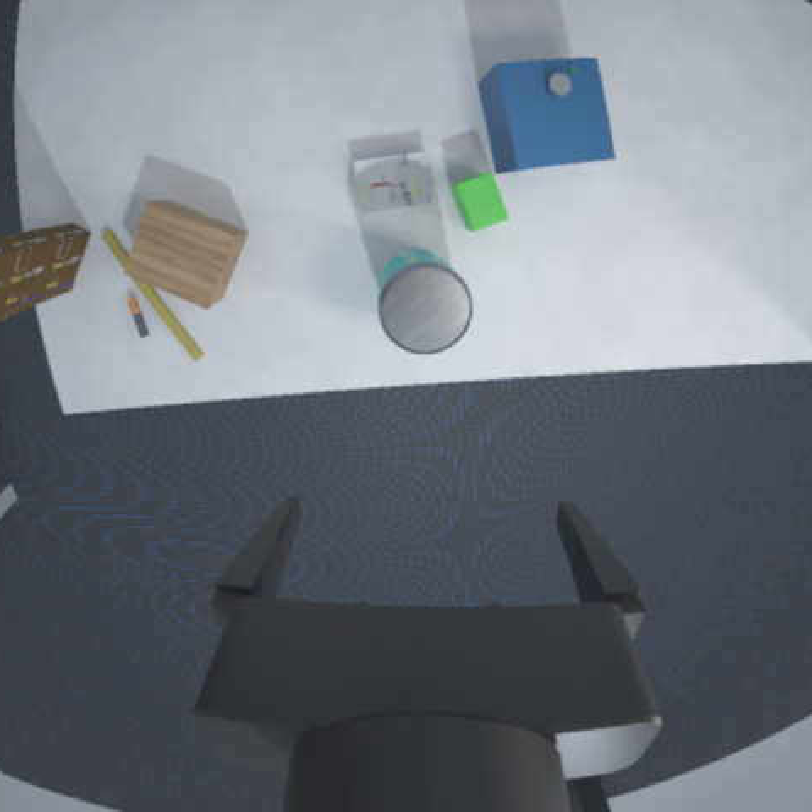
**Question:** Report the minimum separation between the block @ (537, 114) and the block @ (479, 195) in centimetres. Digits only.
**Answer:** 1.2

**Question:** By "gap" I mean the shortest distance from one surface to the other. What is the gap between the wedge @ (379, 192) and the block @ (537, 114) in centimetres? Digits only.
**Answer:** 6.3

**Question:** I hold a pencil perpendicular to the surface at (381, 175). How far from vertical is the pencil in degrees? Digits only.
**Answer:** 25

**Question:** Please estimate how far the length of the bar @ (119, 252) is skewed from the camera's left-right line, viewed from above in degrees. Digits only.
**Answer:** 56

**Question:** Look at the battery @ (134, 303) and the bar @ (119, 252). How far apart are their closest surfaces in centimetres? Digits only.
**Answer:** 1.0

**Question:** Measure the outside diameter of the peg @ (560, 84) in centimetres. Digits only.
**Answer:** 1.8

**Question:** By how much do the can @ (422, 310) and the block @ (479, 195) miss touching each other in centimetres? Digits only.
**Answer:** 3.6

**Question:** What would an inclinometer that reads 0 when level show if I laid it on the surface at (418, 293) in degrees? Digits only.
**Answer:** 0

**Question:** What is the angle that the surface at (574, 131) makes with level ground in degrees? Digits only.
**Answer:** 0

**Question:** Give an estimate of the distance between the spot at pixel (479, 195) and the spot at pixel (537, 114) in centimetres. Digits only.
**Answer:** 8.9

